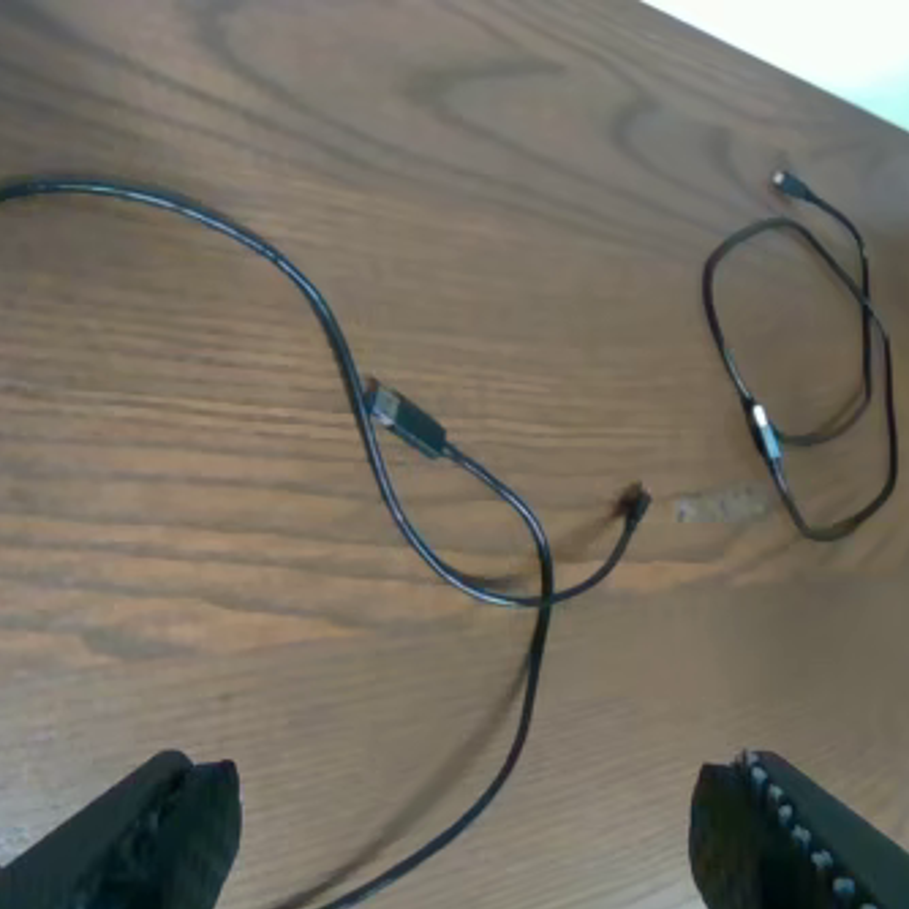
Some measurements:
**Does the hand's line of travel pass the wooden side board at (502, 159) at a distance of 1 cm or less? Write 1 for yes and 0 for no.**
0

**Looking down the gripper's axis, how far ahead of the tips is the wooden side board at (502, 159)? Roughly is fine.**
16 in.

